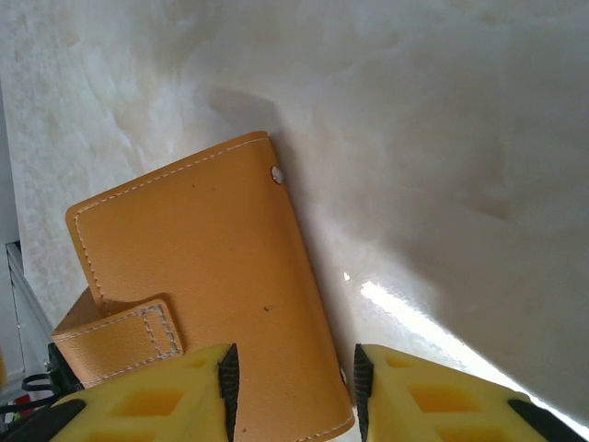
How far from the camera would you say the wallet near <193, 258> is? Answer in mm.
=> 121 mm
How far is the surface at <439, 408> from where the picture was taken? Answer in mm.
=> 71 mm
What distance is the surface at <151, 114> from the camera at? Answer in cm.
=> 18 cm
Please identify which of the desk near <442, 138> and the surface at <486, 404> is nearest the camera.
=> The surface at <486, 404>
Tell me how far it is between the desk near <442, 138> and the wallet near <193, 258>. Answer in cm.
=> 8 cm
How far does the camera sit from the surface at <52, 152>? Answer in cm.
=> 31 cm
